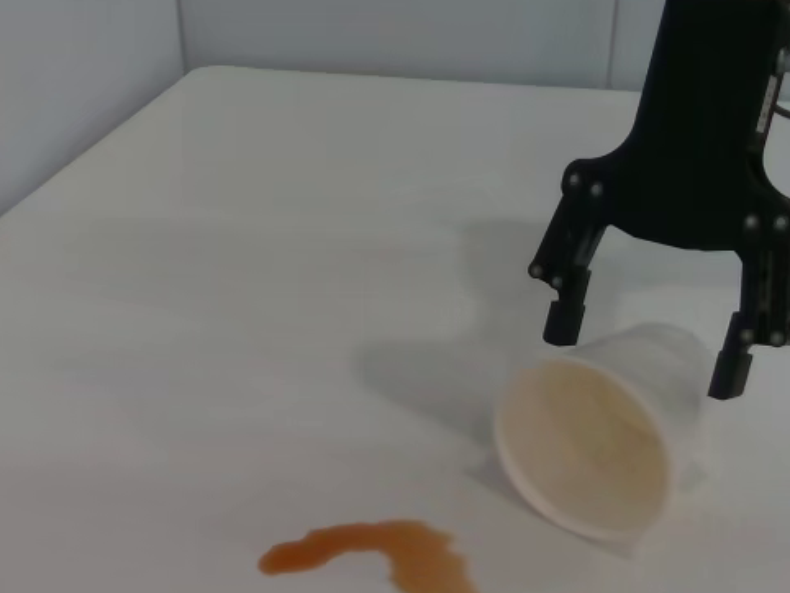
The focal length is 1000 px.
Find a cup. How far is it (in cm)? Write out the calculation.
Location: (595, 426)
Opposite edges: (576, 531), (613, 335)
Size in the image = √((613 − 576)² + (531 − 335)²) = 199 px
Real size ≈ 8.1 cm
Depth = focal length × real size ÷ size in the image = 1000 × 8.1 ÷ 199 = 40.7 cm
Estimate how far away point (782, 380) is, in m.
0.492
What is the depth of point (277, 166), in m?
0.749
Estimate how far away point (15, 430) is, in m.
0.471
